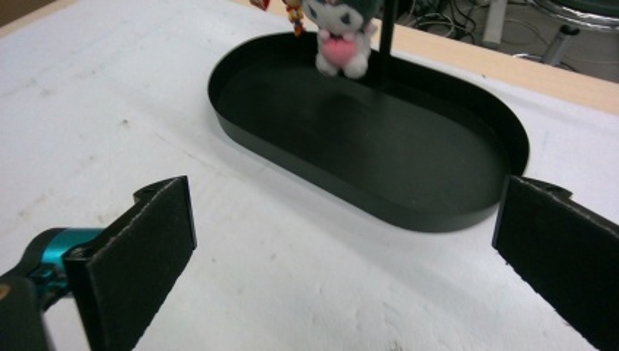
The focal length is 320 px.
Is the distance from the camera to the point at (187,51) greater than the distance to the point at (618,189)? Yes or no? yes
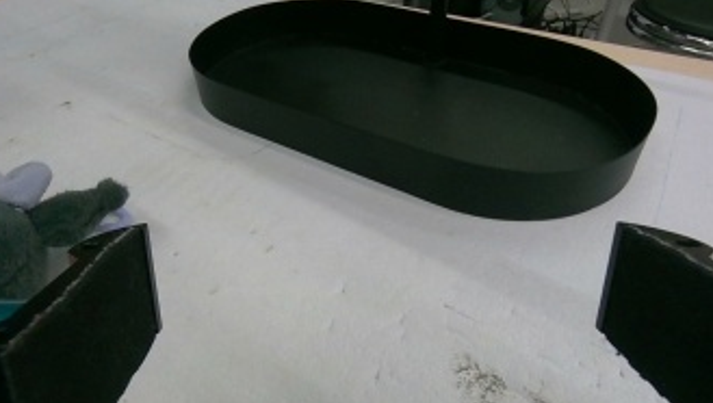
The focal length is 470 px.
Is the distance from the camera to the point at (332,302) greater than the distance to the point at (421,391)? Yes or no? yes
